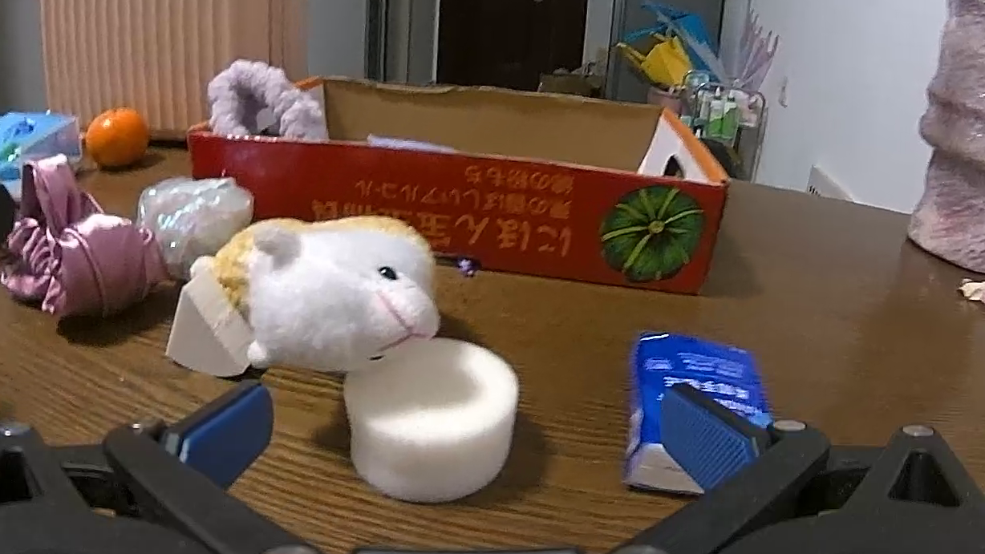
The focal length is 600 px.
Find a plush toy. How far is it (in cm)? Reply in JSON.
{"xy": [326, 296], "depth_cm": 17.4}
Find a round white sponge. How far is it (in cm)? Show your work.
Position in the image: (433, 411)
Opposite edges: (349, 420), (514, 420)
Span in the image = 514 − 349 = 165 px
True span ≈ 5.4 cm
Depth = focal length × true span ÷ span in the image = 600 × 5.4 ÷ 165 = 19.6 cm
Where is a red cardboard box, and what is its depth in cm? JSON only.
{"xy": [562, 187], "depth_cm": 31.4}
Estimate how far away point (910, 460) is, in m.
0.07
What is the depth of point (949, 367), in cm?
26.2
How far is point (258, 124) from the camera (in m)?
0.37
